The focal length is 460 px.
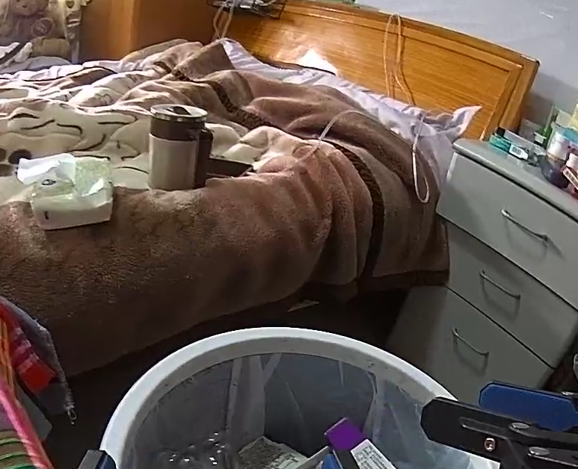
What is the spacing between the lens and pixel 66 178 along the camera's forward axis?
512 mm

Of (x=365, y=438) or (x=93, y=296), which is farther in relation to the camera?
(x=93, y=296)

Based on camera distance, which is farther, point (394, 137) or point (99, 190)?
point (394, 137)

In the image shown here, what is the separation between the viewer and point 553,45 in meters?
1.075

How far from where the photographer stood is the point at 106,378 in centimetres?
52.2

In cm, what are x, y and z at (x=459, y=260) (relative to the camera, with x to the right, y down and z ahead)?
(35.3, 3.9, 90.9)

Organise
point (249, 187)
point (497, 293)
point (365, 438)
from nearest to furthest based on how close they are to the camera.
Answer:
1. point (365, 438)
2. point (249, 187)
3. point (497, 293)

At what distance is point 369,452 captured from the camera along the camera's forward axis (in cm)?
27.6

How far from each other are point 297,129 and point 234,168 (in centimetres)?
29.3

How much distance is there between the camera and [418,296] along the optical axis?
3.256 feet

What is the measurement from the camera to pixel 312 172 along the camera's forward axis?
2.508 ft

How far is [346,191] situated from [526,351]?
470 millimetres

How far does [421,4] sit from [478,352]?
44.69 inches

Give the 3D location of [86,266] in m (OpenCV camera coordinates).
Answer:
(-0.229, 0.030, 0.489)

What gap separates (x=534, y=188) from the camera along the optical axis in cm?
76.2

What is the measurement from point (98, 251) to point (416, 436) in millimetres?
399

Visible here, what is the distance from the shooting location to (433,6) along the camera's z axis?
1.345 metres

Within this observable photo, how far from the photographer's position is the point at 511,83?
109.3 centimetres

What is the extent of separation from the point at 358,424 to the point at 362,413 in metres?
0.011

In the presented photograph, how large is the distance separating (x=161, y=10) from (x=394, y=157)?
1.442 m

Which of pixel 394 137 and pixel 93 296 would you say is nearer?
pixel 93 296

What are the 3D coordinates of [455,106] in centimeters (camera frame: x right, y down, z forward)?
(47.5, -38.1, 122.2)

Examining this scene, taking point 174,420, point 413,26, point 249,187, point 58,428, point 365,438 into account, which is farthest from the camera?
point 413,26
